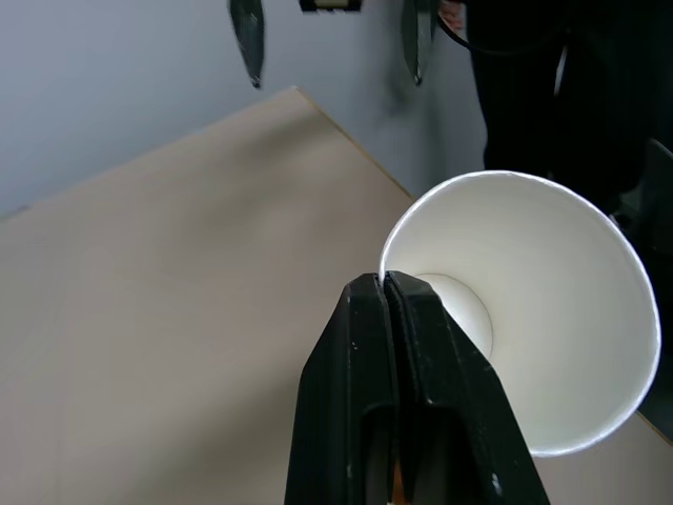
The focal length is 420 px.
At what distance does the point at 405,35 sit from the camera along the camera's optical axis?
198mm

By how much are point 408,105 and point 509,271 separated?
0.827 metres

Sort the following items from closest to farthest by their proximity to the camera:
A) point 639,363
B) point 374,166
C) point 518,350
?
point 639,363 < point 518,350 < point 374,166

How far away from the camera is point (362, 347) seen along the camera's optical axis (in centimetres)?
6.5

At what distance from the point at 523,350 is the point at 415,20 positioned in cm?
14.7

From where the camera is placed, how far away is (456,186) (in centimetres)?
10.3

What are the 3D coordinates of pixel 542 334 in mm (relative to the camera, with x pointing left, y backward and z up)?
(-65, -131, -25)

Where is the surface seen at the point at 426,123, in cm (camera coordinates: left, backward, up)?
(-20.3, -93.7, 29.6)

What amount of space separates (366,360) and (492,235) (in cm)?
8.2

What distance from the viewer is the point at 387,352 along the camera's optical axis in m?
0.064

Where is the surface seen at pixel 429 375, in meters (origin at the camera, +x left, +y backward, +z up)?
(-0.014, -0.061, -0.018)

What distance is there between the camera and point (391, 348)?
0.066 m

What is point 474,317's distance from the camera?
0.518 ft

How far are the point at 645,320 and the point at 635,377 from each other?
0.044 ft

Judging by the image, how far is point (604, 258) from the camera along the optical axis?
0.338ft

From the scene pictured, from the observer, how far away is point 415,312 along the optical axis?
71 mm

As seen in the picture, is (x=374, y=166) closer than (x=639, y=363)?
No

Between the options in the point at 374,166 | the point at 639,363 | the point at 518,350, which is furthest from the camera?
the point at 374,166

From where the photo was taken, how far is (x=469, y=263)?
14.8cm

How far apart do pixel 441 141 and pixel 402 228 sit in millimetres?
953

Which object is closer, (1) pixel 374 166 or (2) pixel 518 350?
(2) pixel 518 350

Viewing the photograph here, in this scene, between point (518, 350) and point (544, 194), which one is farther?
point (518, 350)

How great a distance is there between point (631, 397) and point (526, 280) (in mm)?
53
